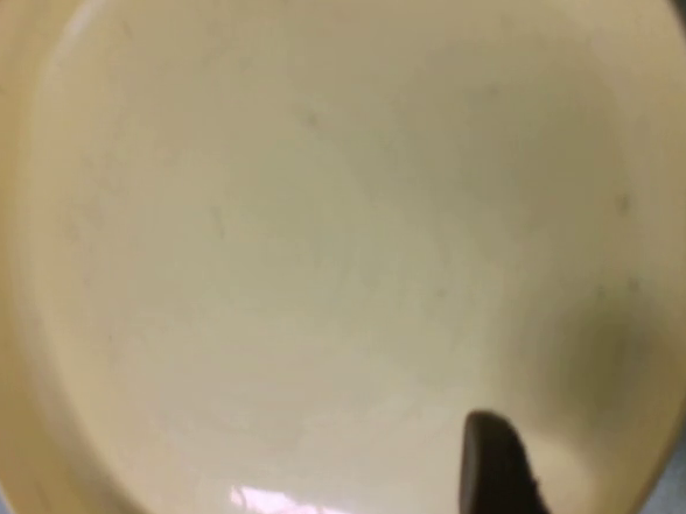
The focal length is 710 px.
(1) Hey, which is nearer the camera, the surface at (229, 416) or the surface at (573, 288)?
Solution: The surface at (573, 288) is nearer the lens.
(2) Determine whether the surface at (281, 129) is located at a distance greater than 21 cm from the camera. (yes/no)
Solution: No
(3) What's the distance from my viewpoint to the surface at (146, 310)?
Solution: Maybe 18.0 cm.
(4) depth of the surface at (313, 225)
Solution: Roughly 16.0 cm from the viewpoint.
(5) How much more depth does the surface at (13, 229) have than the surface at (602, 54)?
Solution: 6.3 cm.
